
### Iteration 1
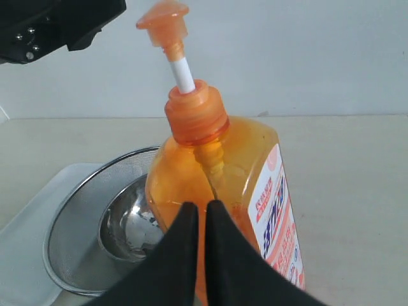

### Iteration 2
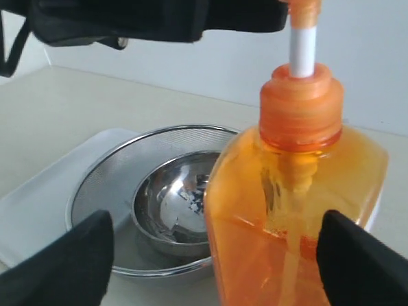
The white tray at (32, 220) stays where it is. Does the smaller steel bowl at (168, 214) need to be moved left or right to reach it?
left
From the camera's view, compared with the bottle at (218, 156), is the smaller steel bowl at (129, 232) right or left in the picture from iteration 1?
left
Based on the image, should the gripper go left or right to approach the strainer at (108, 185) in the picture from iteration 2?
left
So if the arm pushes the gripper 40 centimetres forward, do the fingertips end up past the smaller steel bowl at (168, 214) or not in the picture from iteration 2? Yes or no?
yes
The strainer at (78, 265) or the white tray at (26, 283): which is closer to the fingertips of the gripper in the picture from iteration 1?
the strainer
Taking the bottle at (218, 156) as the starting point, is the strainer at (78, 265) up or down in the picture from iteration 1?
down
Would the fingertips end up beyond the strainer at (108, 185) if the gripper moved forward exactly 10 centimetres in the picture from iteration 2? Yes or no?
no
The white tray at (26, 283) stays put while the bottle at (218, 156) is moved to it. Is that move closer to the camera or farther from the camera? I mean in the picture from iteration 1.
farther
